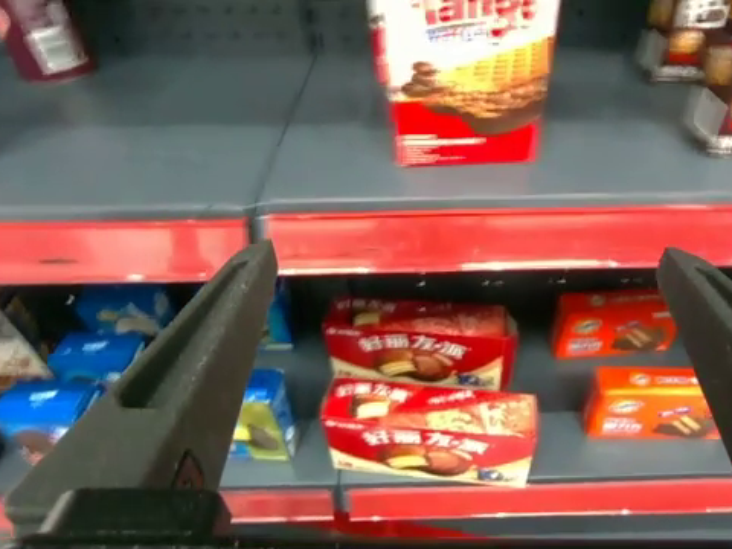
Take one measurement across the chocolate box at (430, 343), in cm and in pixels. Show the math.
Real size ~ 24.3 cm
Opposite edges: (326, 337), (515, 348)
Size in pixels = sqrt((515 - 326)**2 + (348 - 337)**2) = 189 px
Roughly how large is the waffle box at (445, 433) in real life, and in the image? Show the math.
Real size ~ 22.8 cm
Opposite edges: (322, 422), (535, 442)
Size in pixels = sqrt((535 - 322)**2 + (442 - 422)**2) = 214 px
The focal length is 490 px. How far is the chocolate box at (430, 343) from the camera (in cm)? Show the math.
Distance = focal length * real size / size in pixels = 490 * 24.3 / 189 = 63.0 cm
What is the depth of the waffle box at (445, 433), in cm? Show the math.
Distance = focal length * real size / size in pixels = 490 * 22.8 / 214 = 52.2 cm
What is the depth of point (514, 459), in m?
0.539
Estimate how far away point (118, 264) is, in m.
0.322
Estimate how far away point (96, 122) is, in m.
0.411
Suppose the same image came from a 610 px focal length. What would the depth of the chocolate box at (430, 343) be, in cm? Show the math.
Distance = focal length * real size / size in pixels = 610 * 24.3 / 189 = 78.4 cm
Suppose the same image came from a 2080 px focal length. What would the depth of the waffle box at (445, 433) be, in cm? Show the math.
Distance = focal length * real size / size in pixels = 2080 * 22.8 / 214 = 221.6 cm
